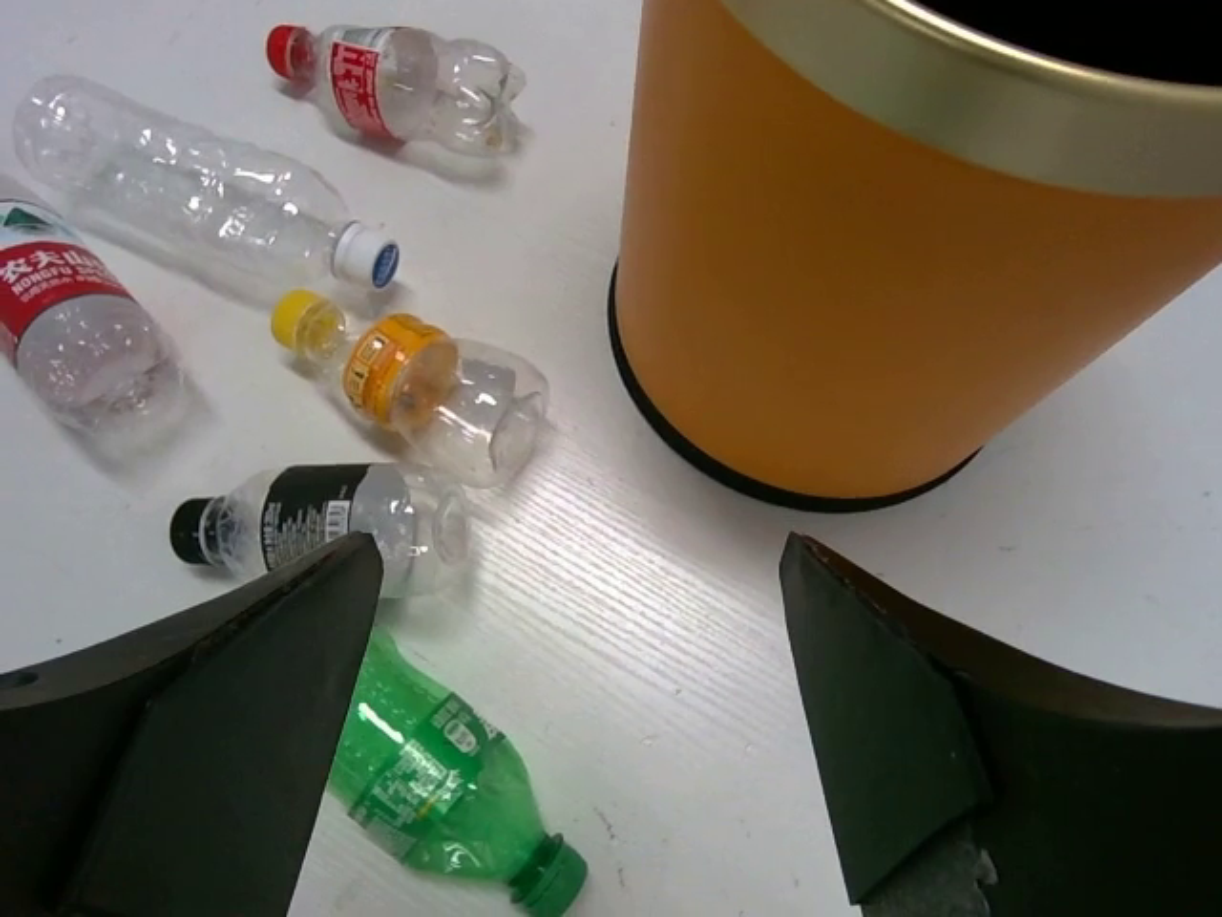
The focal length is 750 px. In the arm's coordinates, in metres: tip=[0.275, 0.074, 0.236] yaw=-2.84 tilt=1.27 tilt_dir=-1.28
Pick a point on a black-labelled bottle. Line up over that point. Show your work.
Black-labelled bottle: at (281, 514)
Where the gripper would land: (580, 678)
Error right in the image ≈ -0.129 m
Error up in the image ≈ 0.059 m
Image right, in the arm's axes = (cos(yaw), sin(yaw)) = (cos(-2.84), sin(-2.84)) = (-0.955, -0.297)
Image up, in the arm's axes = (-sin(yaw), cos(yaw)) = (0.297, -0.955)
Move = error right × image right + error up × image up = -0.129 × (-0.955, -0.297) + 0.059 × (0.297, -0.955) = (0.141, -0.018) m
New position = tip + move = (0.275, 0.074) + (0.141, -0.018) = (0.416, 0.056) m
Distance to move = √(0.141² + (-0.018)²) = 0.142 m
Lined up before moving (within 0.02 m)? 0.142 ≥ 0.02, so no
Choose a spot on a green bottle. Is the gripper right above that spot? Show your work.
Green bottle: at (426, 774)
Where the gripper would land: (580, 678)
Error right in the image ≈ -0.059 m
Error up in the image ≈ -0.042 m
Image right, in the arm's axes = (cos(yaw), sin(yaw)) = (cos(-2.84), sin(-2.84)) = (-0.955, -0.297)
Image up, in the arm's axes = (-sin(yaw), cos(yaw)) = (0.297, -0.955)
Move = error right × image right + error up × image up = -0.059 × (-0.955, -0.297) + (-0.042) × (0.297, -0.955) = (0.044, 0.058) m
New position = tip + move = (0.275, 0.074) + (0.044, 0.058) = (0.319, 0.132) m
Distance to move = √(0.044² + 0.058²) = 0.073 m
Lined up (within 0.02 m)? 0.073 ≥ 0.02, so no
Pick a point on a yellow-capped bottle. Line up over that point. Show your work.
Yellow-capped bottle: at (464, 402)
Where the gripper would land: (580, 678)
Error right in the image ≈ -0.056 m
Error up in the image ≈ 0.117 m
Image right, in the arm's axes = (cos(yaw), sin(yaw)) = (cos(-2.84), sin(-2.84)) = (-0.955, -0.297)
Image up, in the arm's axes = (-sin(yaw), cos(yaw)) = (0.297, -0.955)
Move = error right × image right + error up × image up = -0.056 × (-0.955, -0.297) + 0.117 × (0.297, -0.955) = (0.088, -0.095) m
New position = tip + move = (0.275, 0.074) + (0.088, -0.095) = (0.363, -0.021) m
Distance to move = √(0.088² + (-0.095)²) = 0.129 m
Lined up before moving (within 0.02 m)? 0.129 ≥ 0.02, so no
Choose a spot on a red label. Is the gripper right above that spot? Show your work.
Red label: at (354, 65)
Where the gripper would land: (580, 678)
Error right in the image ≈ -0.135 m
Error up in the image ≈ 0.325 m
Image right, in the arm's axes = (cos(yaw), sin(yaw)) = (cos(-2.84), sin(-2.84)) = (-0.955, -0.297)
Image up, in the arm's axes = (-sin(yaw), cos(yaw)) = (0.297, -0.955)
Move = error right × image right + error up × image up = -0.135 × (-0.955, -0.297) + 0.325 × (0.297, -0.955) = (0.225, -0.270) m
New position = tip + move = (0.275, 0.074) + (0.225, -0.270) = (0.500, -0.196) m
Distance to move = √(0.225² + (-0.270)²) = 0.351 m
Lined up (within 0.02 m)? 0.351 ≥ 0.02, so no
